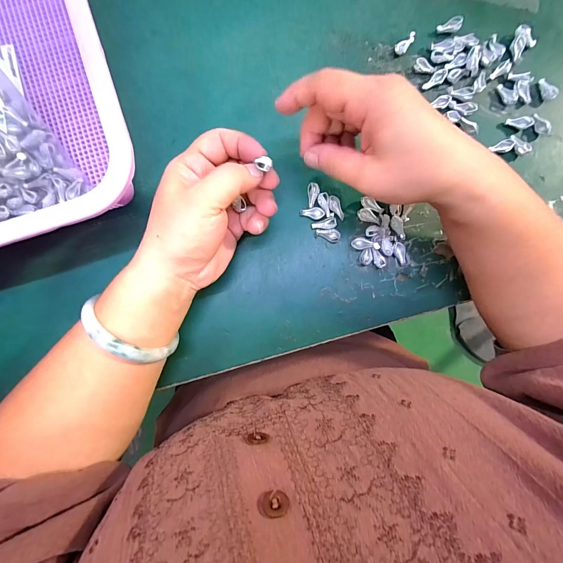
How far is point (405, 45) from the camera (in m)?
0.269
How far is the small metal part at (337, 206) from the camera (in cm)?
26.5
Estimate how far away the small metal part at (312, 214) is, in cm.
26.8
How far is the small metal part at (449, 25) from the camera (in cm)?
27.3
